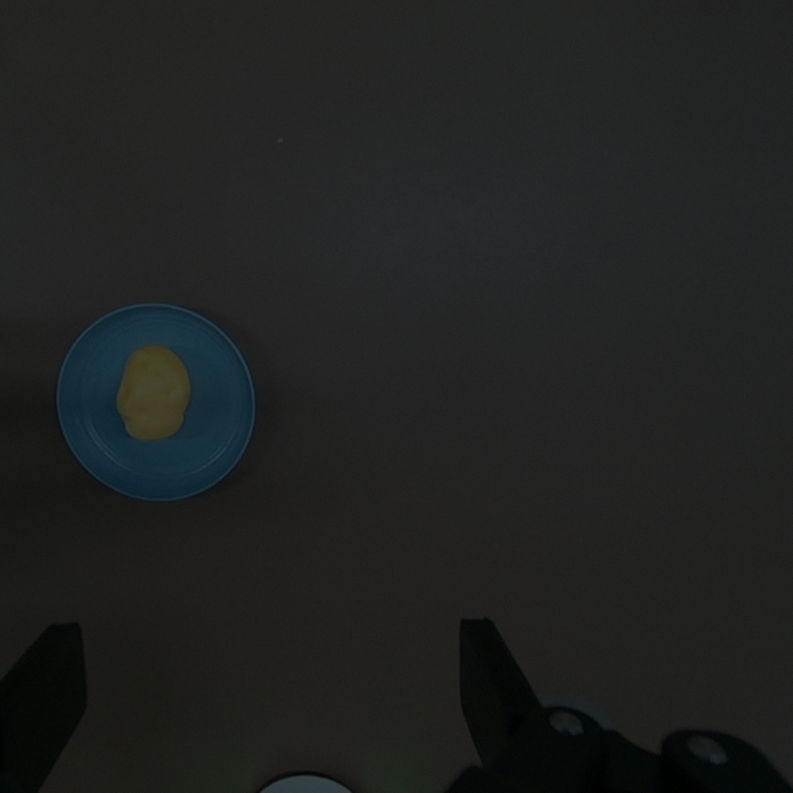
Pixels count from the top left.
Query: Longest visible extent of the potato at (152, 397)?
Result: 9.3 centimetres.
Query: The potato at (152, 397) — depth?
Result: 59.3 centimetres.
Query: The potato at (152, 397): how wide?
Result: 6.6 centimetres.
